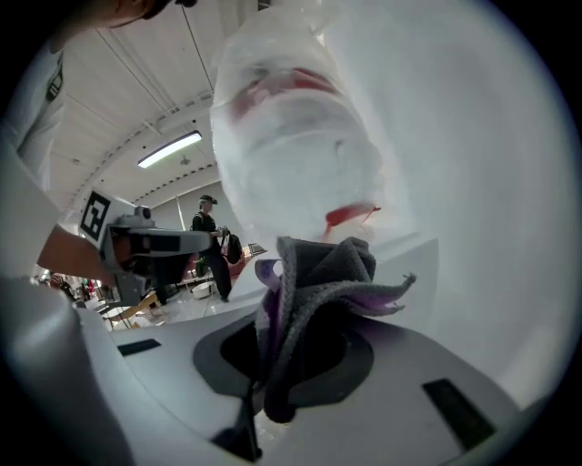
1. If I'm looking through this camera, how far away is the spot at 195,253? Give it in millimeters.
~164 millimeters
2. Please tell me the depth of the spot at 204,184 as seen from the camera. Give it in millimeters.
~3287 millimeters
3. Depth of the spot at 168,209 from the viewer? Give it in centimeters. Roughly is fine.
~324 centimeters
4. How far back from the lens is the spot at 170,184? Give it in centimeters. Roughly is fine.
~311 centimeters
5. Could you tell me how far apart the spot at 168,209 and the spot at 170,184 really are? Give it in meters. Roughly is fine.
~0.75 meters
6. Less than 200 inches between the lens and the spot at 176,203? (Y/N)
Y
